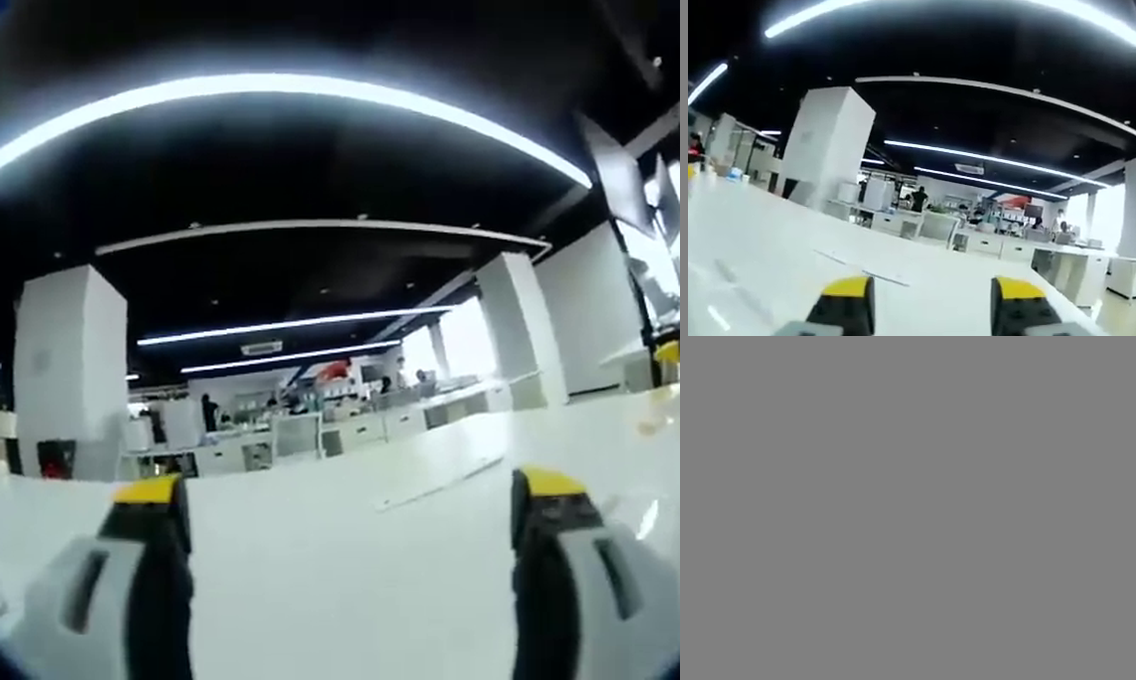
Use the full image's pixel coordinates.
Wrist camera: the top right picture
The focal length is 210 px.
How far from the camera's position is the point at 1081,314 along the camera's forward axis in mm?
263

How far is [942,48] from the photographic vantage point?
2.305 meters

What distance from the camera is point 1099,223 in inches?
130.77

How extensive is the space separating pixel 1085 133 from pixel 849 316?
3.998 m

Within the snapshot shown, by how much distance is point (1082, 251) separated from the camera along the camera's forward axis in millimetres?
1995

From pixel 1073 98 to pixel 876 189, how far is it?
3047 mm

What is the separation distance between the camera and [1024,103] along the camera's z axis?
2728 millimetres

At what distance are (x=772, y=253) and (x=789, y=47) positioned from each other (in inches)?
140.03

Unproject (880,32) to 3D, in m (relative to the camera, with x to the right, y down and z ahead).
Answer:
(-0.439, -1.724, 2.228)

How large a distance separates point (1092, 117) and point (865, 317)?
3.625 metres

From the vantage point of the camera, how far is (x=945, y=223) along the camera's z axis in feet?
7.160

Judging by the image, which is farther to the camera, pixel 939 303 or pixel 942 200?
pixel 942 200

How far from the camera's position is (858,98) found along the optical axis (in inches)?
142.35

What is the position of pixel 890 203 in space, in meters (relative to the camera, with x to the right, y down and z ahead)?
(-0.307, 0.486, 2.873)

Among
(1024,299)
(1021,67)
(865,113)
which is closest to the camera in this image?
(1024,299)

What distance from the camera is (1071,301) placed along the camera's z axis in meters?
1.675

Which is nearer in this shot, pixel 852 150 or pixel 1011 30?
pixel 1011 30

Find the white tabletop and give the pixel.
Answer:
[752, 250]
